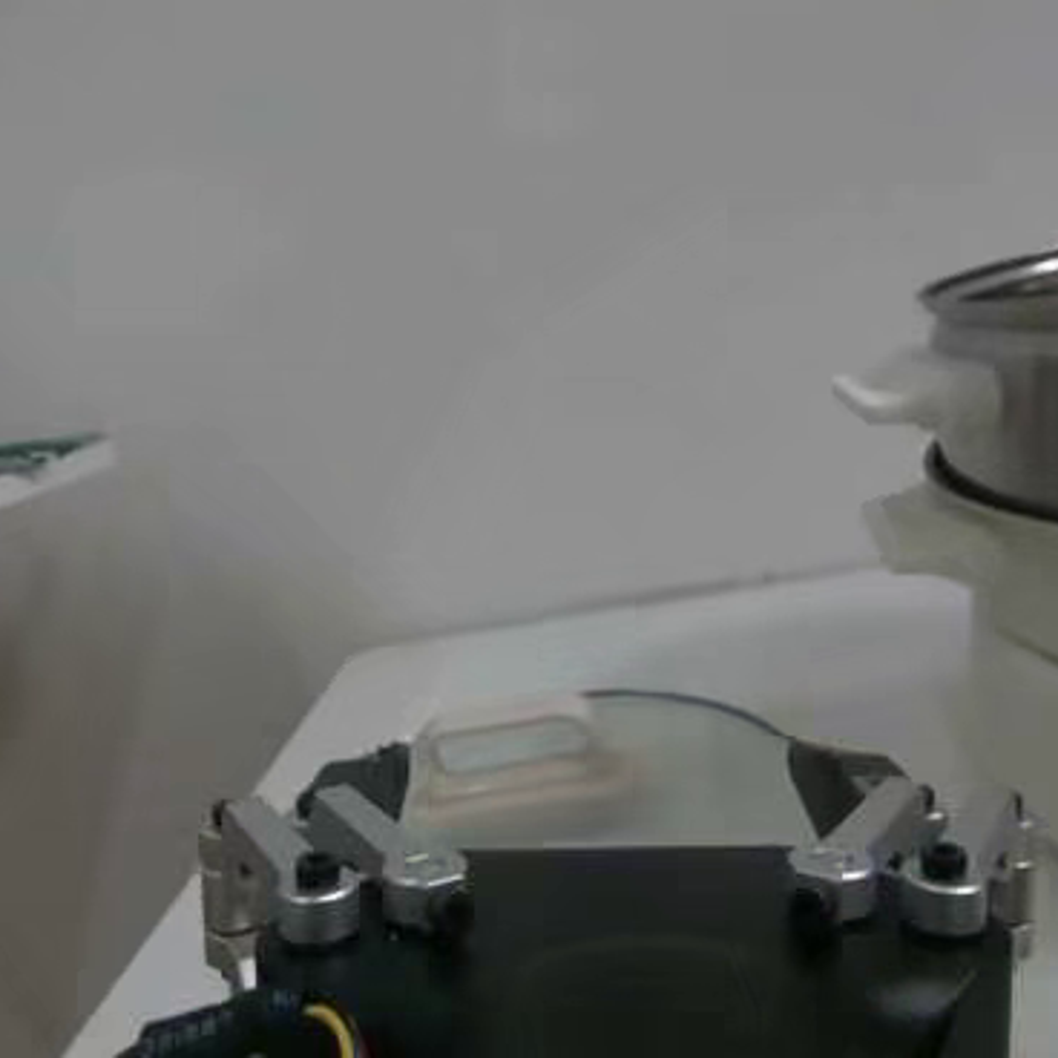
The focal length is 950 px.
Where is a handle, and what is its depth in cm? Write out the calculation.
Pixel: (930, 392)
Edge pixels: (835, 391), (999, 391)
Span in the image = 999 − 835 = 164 px
True span ≈ 6.0 cm
Depth = focal length × true span ÷ span in the image = 950 × 6.0 ÷ 164 = 34.8 cm
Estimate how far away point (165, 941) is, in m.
0.431
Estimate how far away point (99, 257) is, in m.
0.711
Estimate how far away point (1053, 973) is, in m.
0.316
